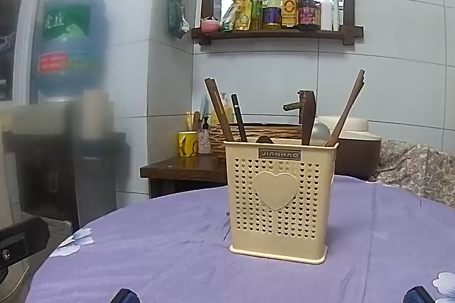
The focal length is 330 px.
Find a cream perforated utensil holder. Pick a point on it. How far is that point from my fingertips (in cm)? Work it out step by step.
Where the fingertips would meet: pixel (274, 287), depth ≈ 12.9 cm
Cream perforated utensil holder: pixel (281, 183), depth ≈ 40.5 cm
Forward = object depth - fingertip depth = 40.5 - 12.9 = 27.6 cm
Right of the fingertips ≈ 1.1 cm
Down from the fingertips ≈ -5.3 cm
Total distance = √(forward² + right² + down²) = √(27.6² + 1.1² + (-5.3)²) = 28.1 cm
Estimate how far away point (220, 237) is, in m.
0.495
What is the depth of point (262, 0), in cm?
126.1
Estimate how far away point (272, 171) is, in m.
0.404
